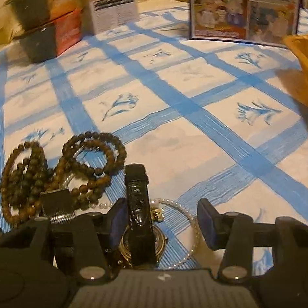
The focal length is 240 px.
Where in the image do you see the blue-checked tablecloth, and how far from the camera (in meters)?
[202,107], 0.271 meters

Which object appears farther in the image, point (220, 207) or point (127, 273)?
point (220, 207)

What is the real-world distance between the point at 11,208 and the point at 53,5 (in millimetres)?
436

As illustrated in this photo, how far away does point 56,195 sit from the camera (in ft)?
0.529

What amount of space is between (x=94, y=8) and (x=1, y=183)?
1.565 ft

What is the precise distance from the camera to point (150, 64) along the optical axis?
368 mm

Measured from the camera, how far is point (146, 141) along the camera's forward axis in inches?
9.41

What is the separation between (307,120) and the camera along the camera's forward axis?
236mm

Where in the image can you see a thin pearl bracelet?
(192,224)

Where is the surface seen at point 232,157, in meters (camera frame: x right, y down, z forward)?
(0.071, 0.004, 0.211)

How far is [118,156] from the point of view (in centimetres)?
22.3

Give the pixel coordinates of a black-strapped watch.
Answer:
[139, 198]

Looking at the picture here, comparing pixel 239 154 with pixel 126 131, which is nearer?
pixel 239 154

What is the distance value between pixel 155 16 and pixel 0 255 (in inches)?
27.57

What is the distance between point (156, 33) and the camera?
0.492 metres

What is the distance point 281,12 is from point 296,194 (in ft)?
1.225

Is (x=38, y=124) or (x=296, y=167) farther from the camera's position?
(x=38, y=124)

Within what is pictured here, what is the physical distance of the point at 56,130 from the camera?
0.884 feet

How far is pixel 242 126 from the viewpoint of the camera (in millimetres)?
241

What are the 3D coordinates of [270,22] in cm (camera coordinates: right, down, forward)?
(22.3, -25.1, 37.6)
